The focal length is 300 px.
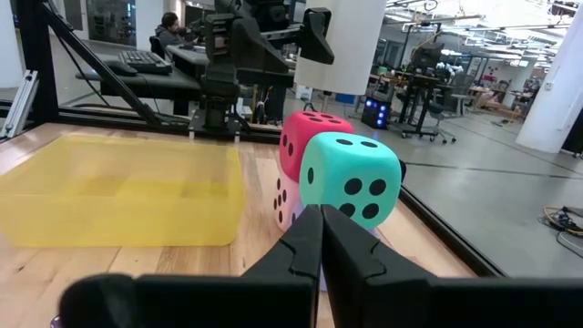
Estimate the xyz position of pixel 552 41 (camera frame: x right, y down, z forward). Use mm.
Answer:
(3930, -1860, 4459)

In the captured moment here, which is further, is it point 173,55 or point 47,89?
point 173,55

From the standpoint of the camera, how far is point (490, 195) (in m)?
2.94

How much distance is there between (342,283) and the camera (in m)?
0.07

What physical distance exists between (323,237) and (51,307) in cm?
29.0

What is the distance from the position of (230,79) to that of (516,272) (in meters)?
2.10

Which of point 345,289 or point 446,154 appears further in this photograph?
point 446,154

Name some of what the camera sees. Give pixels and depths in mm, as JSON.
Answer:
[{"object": "pink die", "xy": [286, 202], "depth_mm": 378}]

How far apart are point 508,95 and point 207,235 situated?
19.846ft

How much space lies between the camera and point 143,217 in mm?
316

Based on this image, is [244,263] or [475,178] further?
[475,178]

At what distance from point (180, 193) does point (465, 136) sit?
5.63 metres

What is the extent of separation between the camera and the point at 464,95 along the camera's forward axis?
4.96m

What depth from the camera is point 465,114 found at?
5.33 metres

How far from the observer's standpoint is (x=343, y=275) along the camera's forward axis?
0.07 meters

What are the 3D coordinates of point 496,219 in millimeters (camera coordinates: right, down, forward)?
(1702, 459, 2465)

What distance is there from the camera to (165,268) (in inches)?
12.31

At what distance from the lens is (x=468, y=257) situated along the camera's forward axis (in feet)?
1.35
